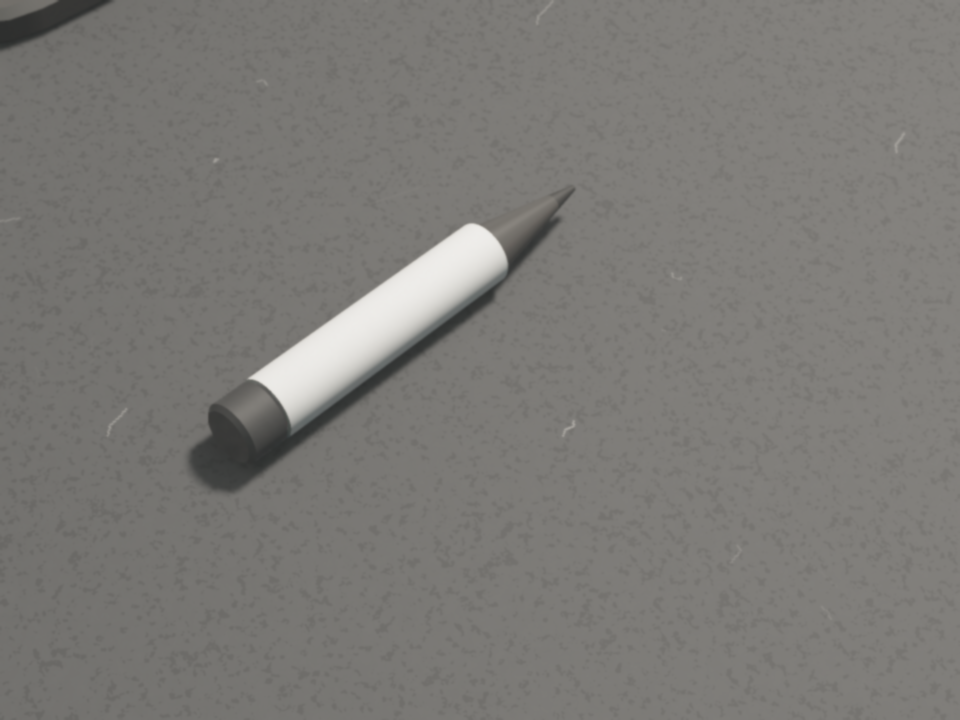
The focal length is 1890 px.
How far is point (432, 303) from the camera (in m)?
0.373
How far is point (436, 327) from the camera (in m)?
0.378
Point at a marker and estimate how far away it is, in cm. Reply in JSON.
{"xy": [373, 331], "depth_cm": 36.5}
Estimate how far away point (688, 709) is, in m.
0.332
